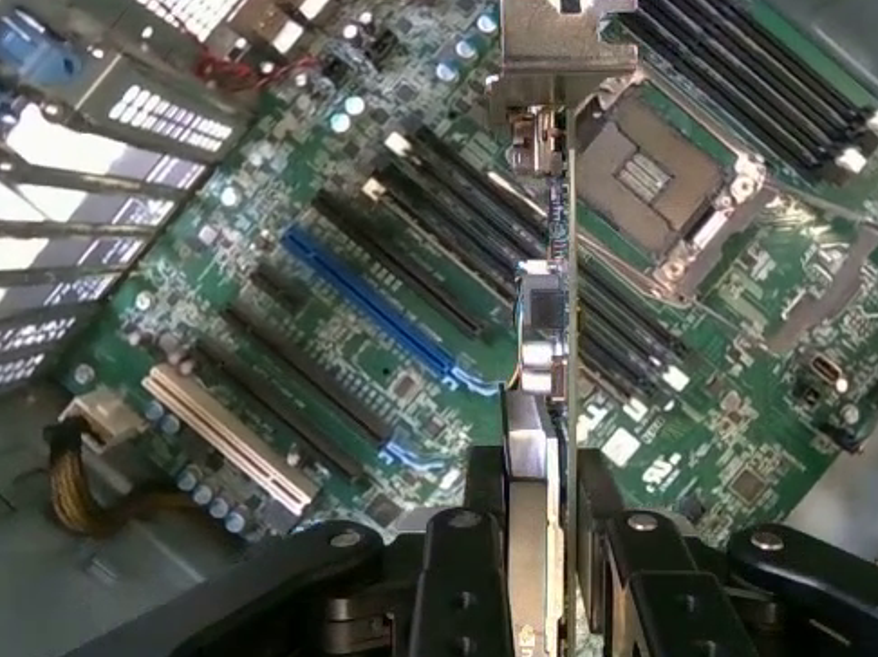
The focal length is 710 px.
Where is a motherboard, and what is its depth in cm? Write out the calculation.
Pixel: (783, 248)
Edge pixels: (269, 87), (803, 495)
Span in pixels = √((803 - 269)² + (495 - 87)²) = 672 px
Actual span ≈ 28.8 cm
Depth = focal length · actual span / span in pixels = 710 · 28.8 / 672 = 30.4 cm
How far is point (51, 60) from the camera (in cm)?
18.5
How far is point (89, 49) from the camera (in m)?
0.19
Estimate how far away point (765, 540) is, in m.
0.10
